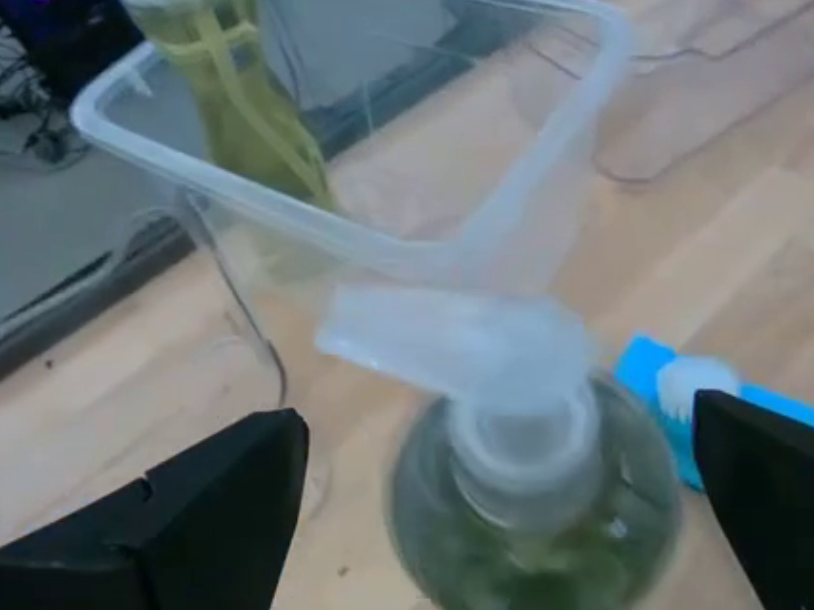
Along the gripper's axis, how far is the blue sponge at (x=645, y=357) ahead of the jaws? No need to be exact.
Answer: approx. 21 cm
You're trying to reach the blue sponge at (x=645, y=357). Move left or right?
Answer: right
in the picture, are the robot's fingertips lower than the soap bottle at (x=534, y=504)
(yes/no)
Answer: no
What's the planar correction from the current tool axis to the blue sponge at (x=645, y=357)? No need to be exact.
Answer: right 10 cm; down 8 cm
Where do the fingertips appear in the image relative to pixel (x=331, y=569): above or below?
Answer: above
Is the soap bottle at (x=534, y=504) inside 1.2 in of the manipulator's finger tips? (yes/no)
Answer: yes
